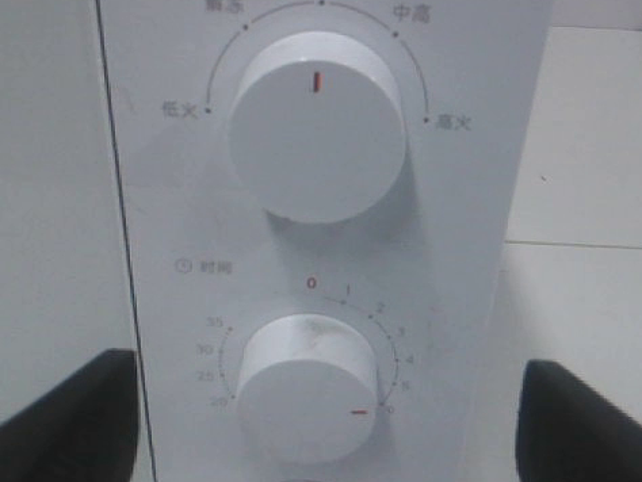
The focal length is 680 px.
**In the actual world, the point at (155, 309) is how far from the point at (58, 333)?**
2.8 cm

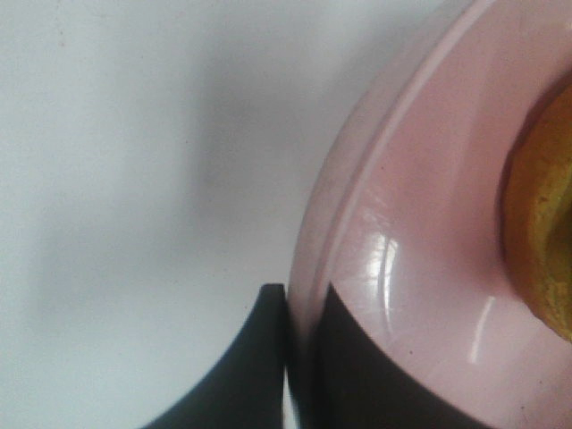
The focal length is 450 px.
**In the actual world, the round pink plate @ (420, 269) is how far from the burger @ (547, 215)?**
3.9 cm

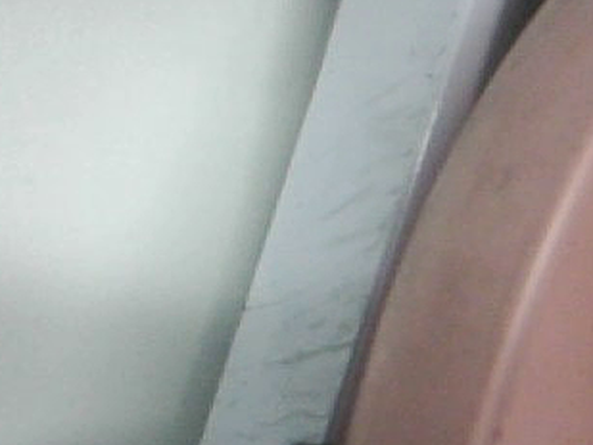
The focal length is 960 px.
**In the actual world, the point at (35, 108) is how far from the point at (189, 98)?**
2.4 cm

